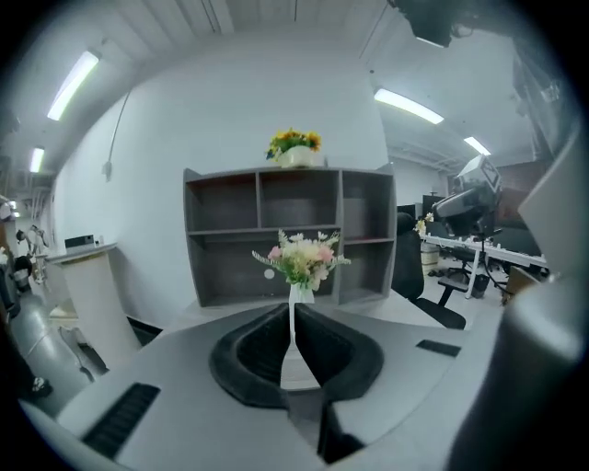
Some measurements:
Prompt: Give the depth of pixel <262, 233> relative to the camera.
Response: 60.7 centimetres.

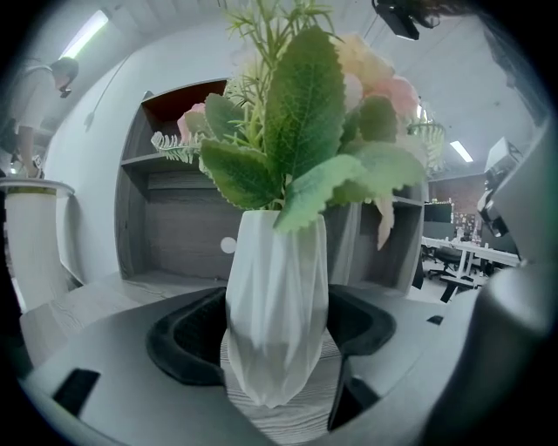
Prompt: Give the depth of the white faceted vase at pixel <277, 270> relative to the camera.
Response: 5.9 centimetres.

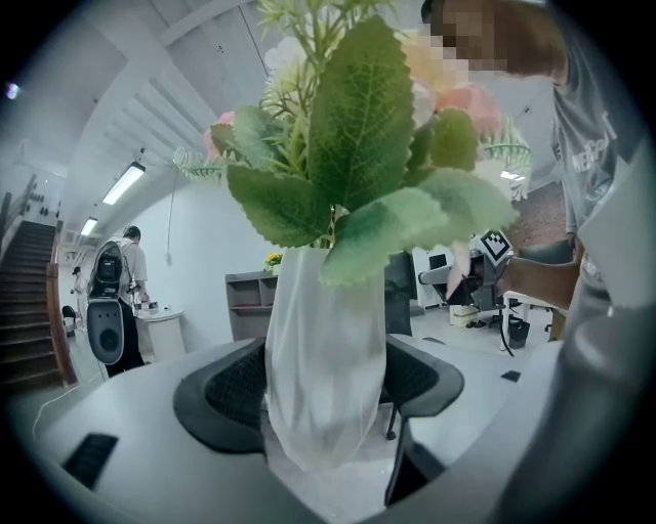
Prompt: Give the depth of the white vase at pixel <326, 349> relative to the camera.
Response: 7.7 centimetres.

